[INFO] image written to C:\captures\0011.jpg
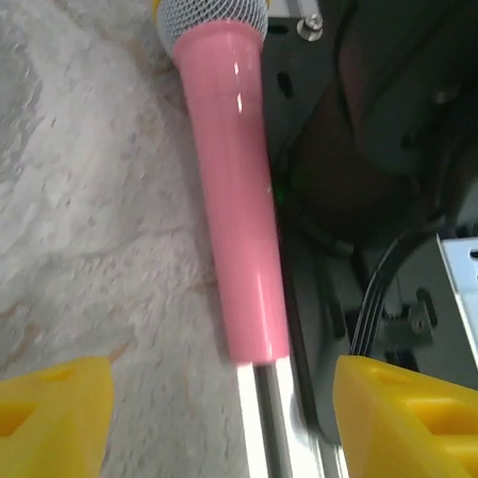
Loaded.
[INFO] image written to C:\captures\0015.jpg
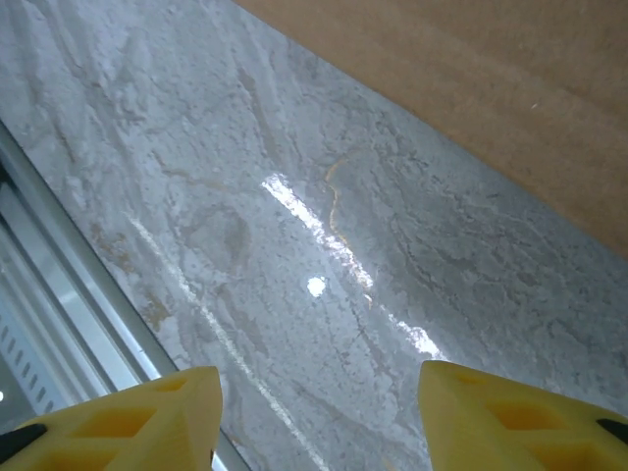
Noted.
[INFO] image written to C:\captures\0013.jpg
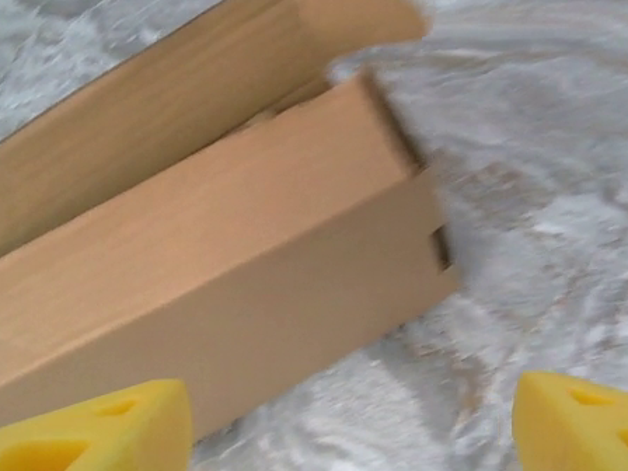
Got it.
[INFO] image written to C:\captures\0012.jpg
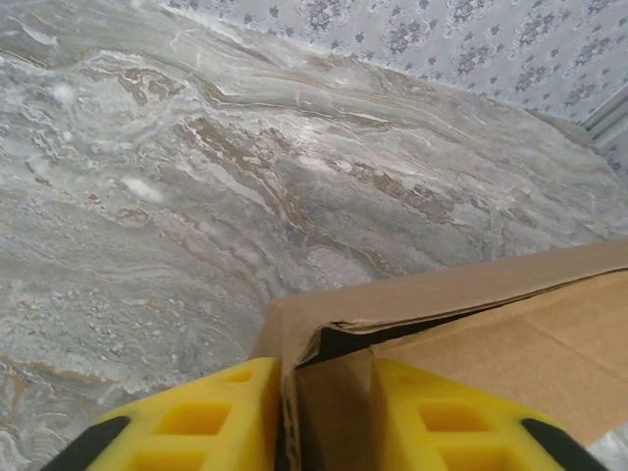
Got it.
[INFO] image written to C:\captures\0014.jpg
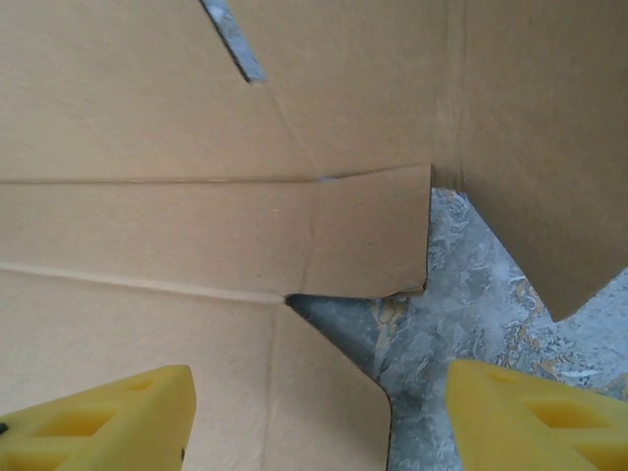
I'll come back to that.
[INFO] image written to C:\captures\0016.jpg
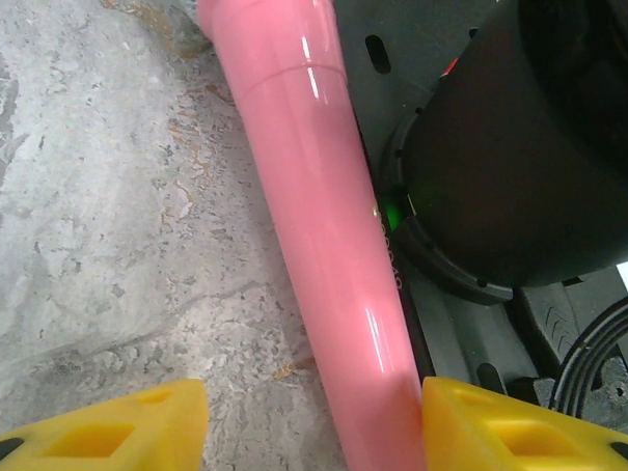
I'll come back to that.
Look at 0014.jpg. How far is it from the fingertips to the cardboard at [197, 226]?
10.8 cm
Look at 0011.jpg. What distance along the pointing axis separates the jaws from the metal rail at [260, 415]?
3.9 cm
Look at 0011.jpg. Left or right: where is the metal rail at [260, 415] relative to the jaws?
right
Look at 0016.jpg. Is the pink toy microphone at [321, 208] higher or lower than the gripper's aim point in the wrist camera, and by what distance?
up 4.0 cm
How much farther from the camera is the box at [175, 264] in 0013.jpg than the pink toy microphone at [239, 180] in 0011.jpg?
5.6 cm
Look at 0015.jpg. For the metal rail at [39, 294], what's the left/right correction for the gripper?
left 17.9 cm
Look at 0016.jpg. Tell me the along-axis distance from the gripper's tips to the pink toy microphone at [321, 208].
2.1 cm
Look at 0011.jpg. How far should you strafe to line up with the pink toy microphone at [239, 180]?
right 0.6 cm
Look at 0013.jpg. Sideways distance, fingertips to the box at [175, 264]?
left 6.6 cm
